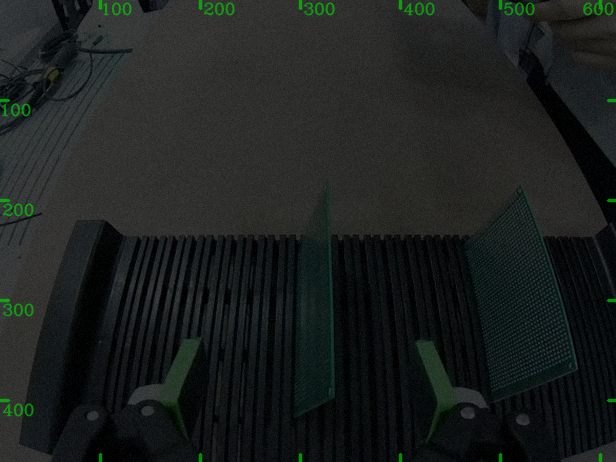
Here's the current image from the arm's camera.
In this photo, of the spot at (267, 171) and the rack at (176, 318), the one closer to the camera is the rack at (176, 318).
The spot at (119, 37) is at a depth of 78.5 cm.
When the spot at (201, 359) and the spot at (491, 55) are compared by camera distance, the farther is the spot at (491, 55).
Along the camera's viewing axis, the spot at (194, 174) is 34.9 cm out.
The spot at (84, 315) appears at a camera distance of 22.3 cm.
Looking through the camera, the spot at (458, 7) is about 60.3 cm away.
